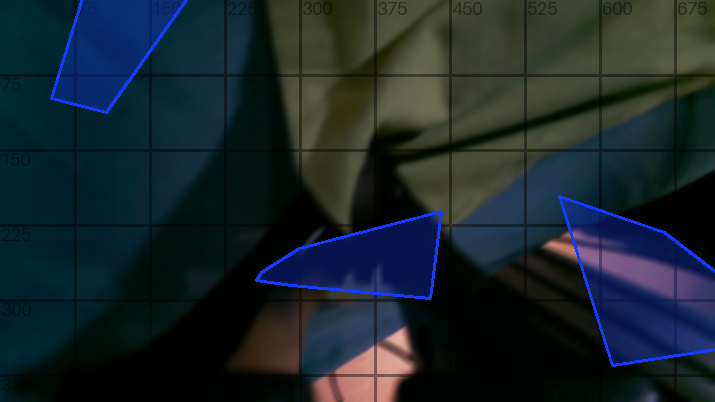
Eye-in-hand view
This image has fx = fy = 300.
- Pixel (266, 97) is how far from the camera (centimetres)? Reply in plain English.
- It's about 11.1 cm away.
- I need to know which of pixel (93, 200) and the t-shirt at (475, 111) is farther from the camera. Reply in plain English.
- The farther one is the t-shirt at (475, 111).
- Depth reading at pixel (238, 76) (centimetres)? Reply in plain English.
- Depth: 10.7 cm.
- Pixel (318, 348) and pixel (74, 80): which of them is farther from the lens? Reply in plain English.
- Pixel (318, 348) lies farther out.
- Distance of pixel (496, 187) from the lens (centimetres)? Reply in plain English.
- Looks like 14.0 cm.
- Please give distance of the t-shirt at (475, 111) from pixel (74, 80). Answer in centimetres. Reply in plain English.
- Roughly 14.5 cm.
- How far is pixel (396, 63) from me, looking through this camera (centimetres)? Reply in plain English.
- It's 11.1 cm away.
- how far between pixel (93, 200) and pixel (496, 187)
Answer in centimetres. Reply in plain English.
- I get 16.0 cm.
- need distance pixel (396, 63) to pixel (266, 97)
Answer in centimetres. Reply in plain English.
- That's roughly 4.9 cm.
